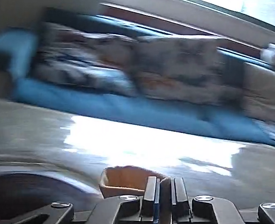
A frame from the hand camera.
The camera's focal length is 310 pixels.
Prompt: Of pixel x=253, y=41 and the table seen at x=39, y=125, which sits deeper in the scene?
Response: The more distant is pixel x=253, y=41.

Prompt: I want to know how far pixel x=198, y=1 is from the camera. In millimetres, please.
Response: Somewhere near 2855 millimetres.

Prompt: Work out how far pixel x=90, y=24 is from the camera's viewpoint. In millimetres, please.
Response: About 2015 millimetres.

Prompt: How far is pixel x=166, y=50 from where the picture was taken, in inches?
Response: Close to 81.1 inches.

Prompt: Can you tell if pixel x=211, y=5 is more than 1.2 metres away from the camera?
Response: yep

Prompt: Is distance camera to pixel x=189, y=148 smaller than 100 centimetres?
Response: yep

